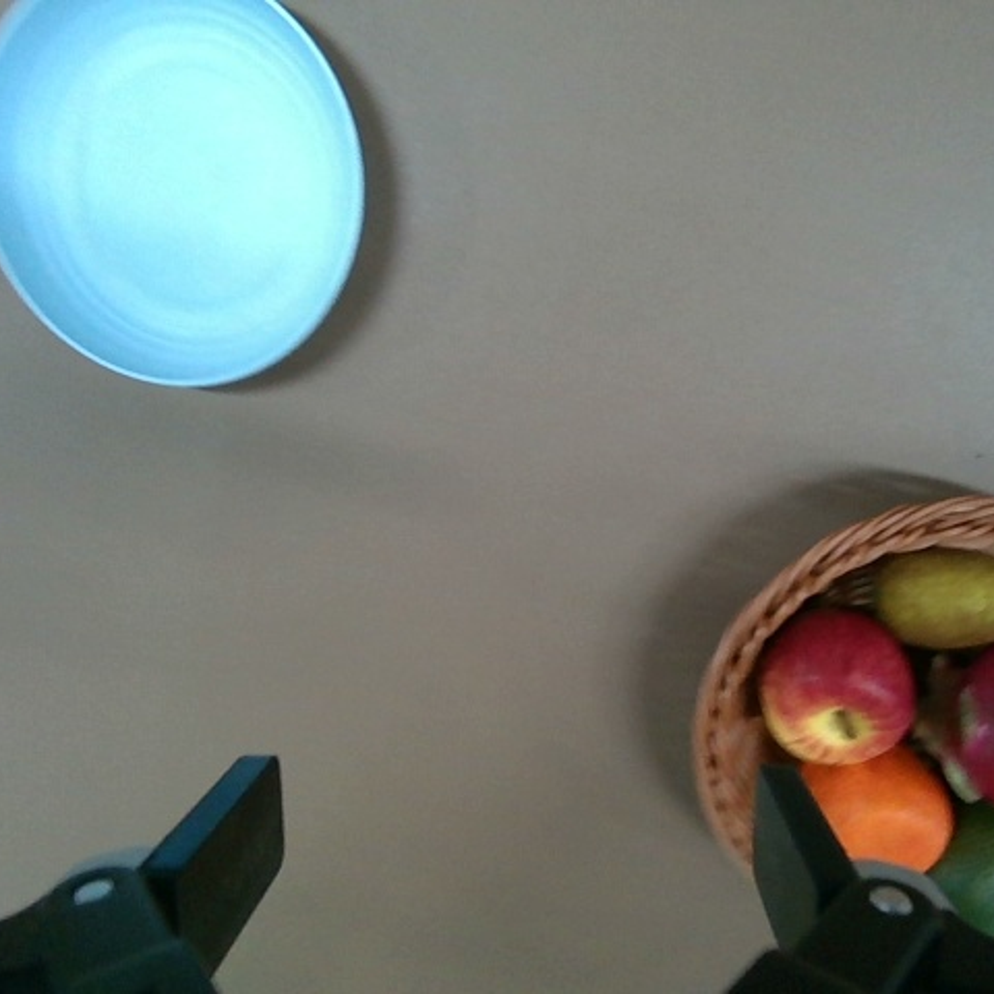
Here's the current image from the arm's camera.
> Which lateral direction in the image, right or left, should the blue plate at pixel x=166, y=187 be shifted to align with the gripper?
right
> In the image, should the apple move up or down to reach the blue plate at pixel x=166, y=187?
up
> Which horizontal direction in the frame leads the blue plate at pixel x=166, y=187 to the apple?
right
